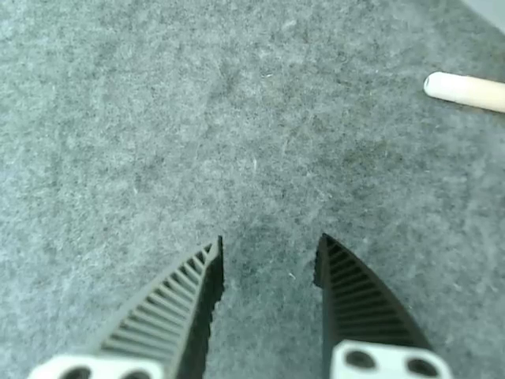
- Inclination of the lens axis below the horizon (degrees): 75 deg
